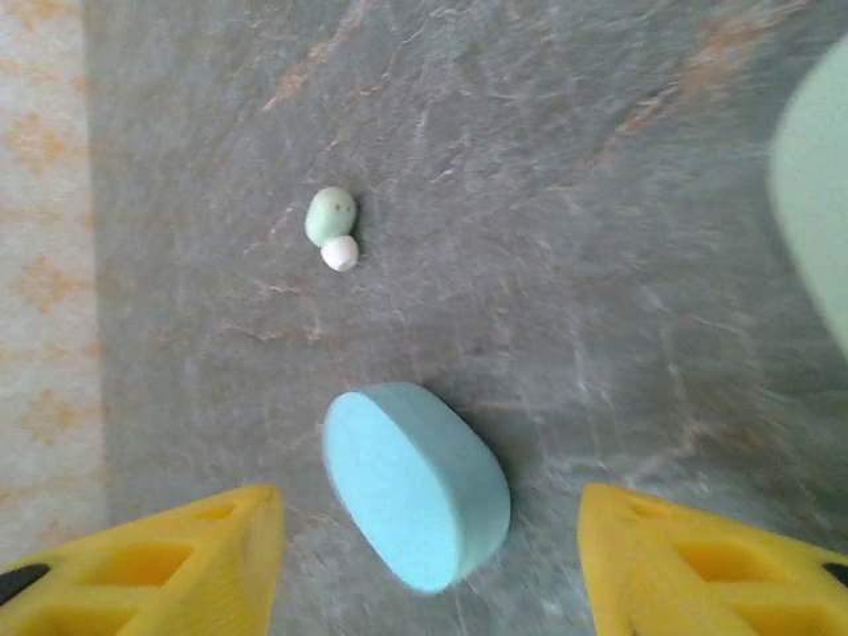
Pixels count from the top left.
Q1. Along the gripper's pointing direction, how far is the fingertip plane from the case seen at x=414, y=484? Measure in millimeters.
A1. 27 millimeters

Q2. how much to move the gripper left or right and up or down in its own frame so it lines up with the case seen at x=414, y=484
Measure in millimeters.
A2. left: 4 millimeters; down: 20 millimeters

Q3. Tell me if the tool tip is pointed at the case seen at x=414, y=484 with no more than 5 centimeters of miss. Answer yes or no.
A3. yes

